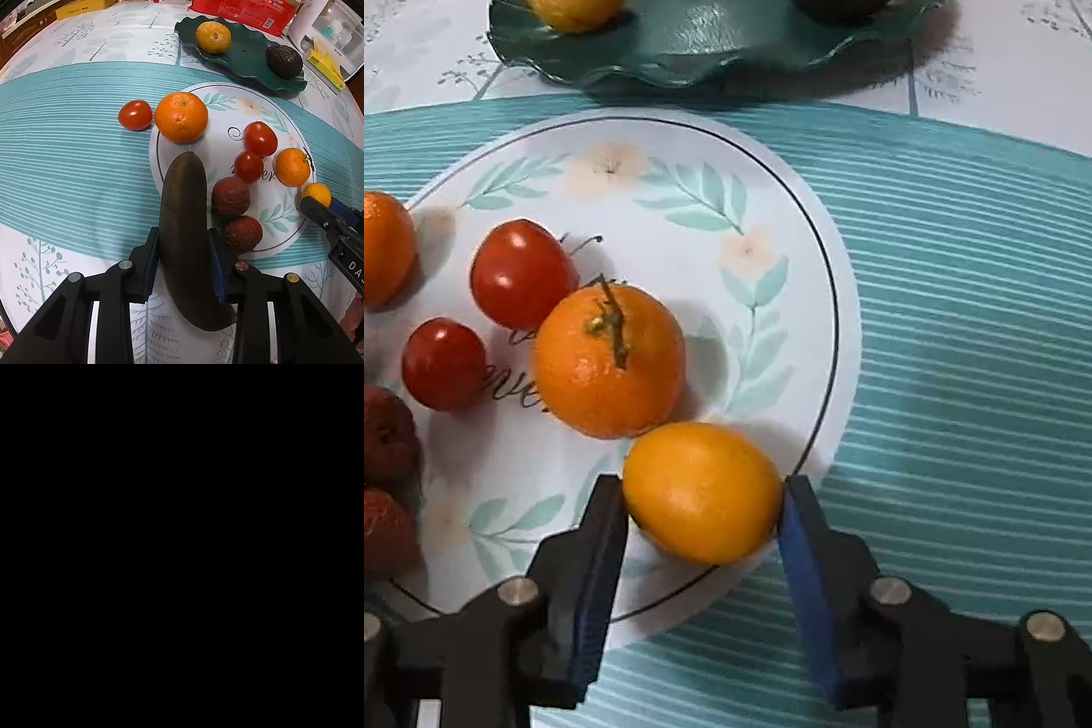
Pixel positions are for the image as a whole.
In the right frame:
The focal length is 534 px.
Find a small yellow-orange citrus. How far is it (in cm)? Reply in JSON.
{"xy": [701, 491], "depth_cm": 10.6}
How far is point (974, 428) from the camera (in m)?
0.131
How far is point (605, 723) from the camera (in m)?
0.112
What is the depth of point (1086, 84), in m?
0.182
